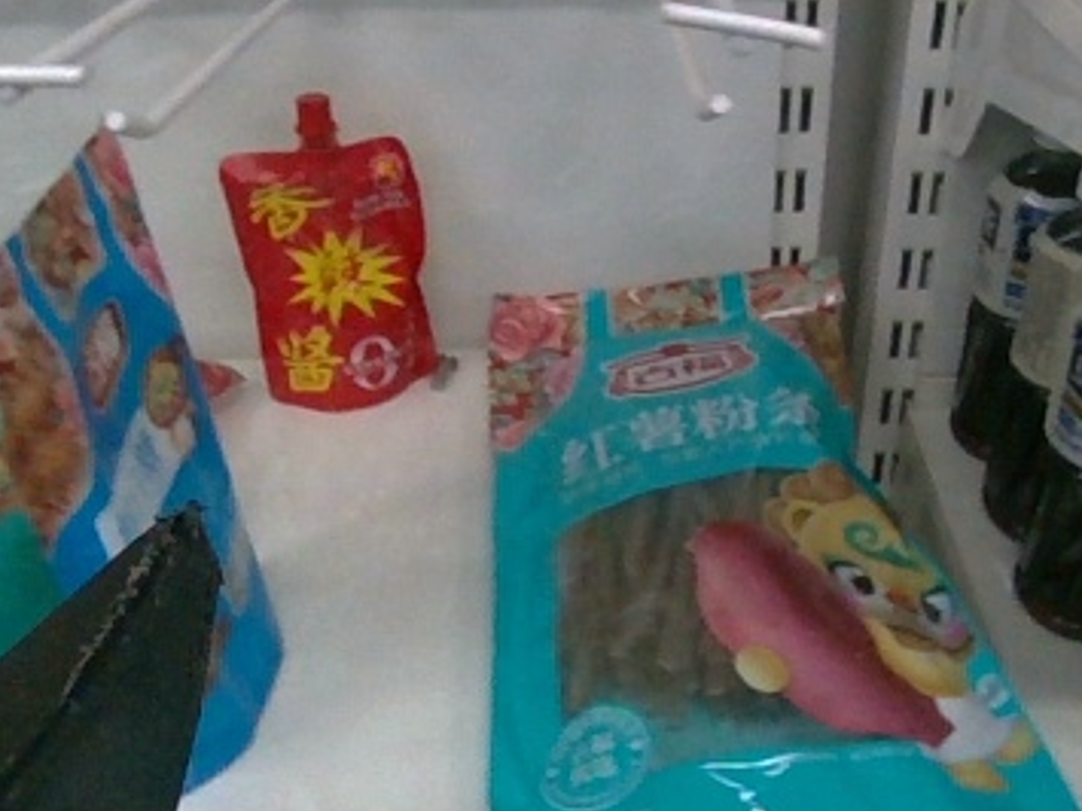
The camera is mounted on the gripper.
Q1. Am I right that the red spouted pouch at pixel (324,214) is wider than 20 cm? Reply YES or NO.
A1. NO

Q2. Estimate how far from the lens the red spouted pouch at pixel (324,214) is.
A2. ~62.7 cm

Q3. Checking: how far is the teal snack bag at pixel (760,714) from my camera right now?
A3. ~43.3 cm

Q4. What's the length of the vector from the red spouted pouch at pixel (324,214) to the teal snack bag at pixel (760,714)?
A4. ~33.4 cm

